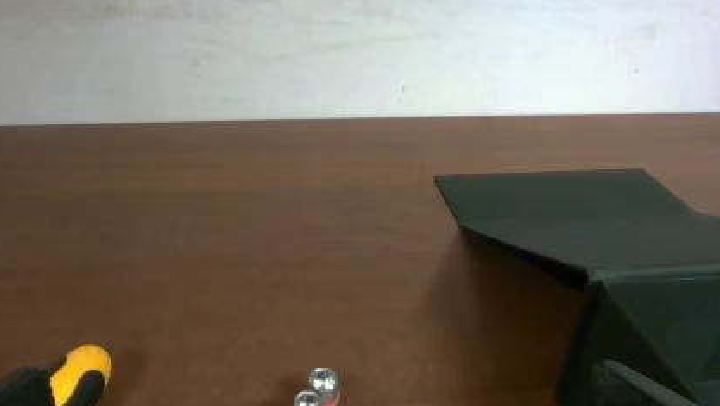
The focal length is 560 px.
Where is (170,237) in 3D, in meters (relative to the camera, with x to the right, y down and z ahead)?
(-0.144, 0.026, 0.417)

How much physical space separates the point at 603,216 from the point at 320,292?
0.250 metres

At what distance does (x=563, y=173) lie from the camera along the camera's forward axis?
0.533 m

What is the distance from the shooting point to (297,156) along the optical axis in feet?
1.783

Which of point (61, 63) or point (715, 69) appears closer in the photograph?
point (61, 63)

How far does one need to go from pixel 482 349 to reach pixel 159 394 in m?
0.185

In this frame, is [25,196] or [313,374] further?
[25,196]

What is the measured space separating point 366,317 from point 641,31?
1.560 ft

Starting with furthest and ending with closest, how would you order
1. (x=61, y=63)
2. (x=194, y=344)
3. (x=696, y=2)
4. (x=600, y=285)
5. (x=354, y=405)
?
1. (x=696, y=2)
2. (x=61, y=63)
3. (x=194, y=344)
4. (x=354, y=405)
5. (x=600, y=285)

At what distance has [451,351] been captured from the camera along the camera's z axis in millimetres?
334

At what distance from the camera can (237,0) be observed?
1.772 ft

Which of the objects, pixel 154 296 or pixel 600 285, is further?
pixel 154 296

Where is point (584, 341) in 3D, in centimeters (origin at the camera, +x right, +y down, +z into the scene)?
(11.0, 6.8, 28.4)

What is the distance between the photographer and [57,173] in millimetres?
492

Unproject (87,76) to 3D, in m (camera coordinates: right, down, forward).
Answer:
(-0.281, -0.130, 0.556)

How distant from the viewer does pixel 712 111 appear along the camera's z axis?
2.253 feet

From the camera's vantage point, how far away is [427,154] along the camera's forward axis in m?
0.555

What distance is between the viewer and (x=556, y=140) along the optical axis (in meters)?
0.596

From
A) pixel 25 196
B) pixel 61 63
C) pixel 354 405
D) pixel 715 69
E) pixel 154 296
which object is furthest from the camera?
pixel 715 69

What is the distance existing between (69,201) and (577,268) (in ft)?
1.279

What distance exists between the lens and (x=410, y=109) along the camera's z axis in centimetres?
62.9

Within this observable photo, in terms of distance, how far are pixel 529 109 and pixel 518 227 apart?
0.258 m

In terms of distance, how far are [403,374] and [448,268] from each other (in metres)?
0.106
